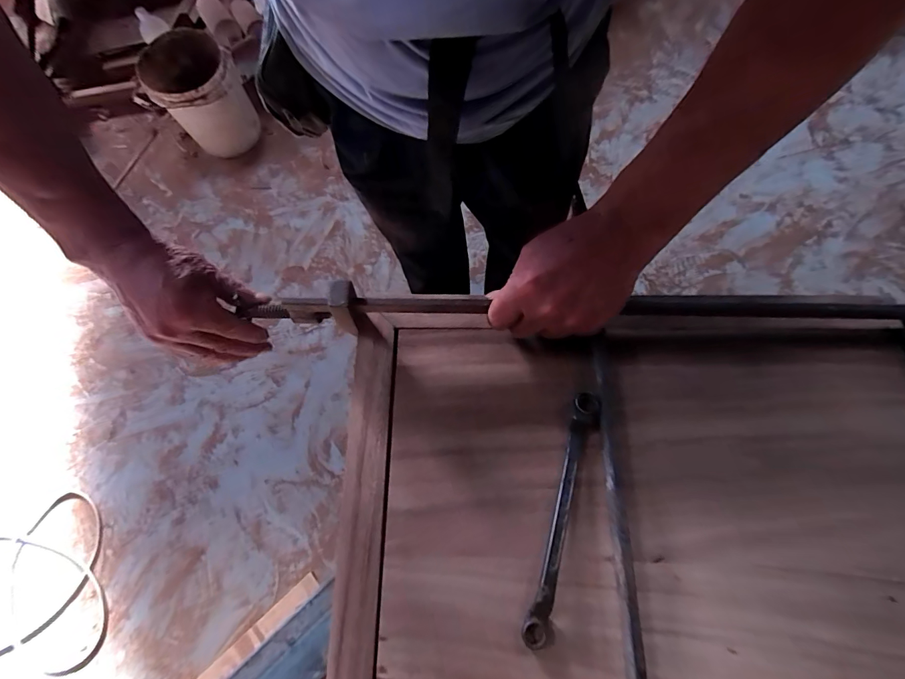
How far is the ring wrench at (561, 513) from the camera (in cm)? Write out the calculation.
Edge pixels: (591, 393), (533, 650)
Real span parallel to the image plane ≈ 21.2 cm
Span in the image = √((591 - 533)² + (650 - 393)²) = 263 px
Focal length ≈ 400 px
Distance = focal length × real span / span in the image = 400 × 21.2 / 263 = 32.2 cm
